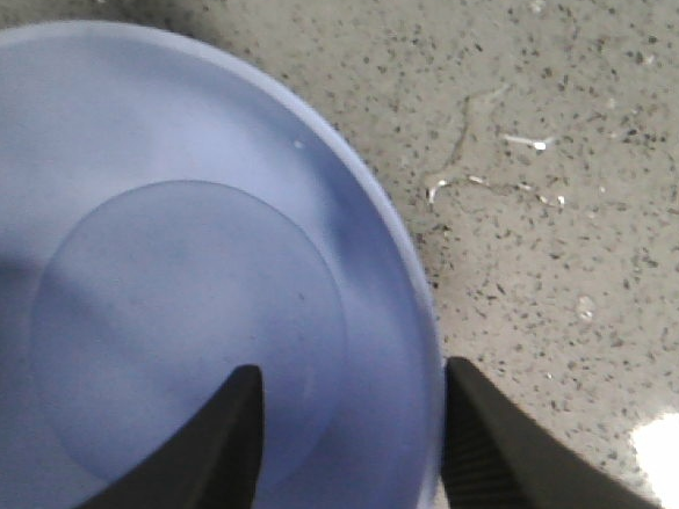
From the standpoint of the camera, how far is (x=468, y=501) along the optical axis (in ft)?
0.314

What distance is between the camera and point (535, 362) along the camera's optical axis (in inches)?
7.08

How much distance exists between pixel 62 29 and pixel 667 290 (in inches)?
7.06

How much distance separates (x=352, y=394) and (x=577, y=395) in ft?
0.235

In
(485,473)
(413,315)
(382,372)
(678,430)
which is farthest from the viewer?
(678,430)

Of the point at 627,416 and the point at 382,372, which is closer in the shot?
the point at 382,372

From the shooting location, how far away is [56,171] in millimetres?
167

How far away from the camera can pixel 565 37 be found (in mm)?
180

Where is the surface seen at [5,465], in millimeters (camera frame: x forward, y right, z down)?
(168, -96, 61)

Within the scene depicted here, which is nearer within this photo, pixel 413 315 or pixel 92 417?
pixel 413 315

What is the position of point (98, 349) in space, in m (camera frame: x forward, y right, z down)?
(0.182, -0.076, 0.030)

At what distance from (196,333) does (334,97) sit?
0.089m

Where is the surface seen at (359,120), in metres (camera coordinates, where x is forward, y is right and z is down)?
(0.187, 0.007, -0.044)

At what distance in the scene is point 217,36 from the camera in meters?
0.192

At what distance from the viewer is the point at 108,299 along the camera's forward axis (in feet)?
0.603

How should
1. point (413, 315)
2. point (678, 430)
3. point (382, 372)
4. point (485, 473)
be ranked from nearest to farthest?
point (485, 473) < point (413, 315) < point (382, 372) < point (678, 430)

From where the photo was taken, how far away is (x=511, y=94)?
0.596 feet

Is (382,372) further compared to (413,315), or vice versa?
(382,372)

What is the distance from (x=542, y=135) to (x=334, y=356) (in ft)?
0.316

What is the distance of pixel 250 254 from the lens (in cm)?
18.1

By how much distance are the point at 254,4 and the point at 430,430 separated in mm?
149

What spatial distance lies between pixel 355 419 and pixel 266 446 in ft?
0.110

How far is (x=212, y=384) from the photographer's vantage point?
0.592ft
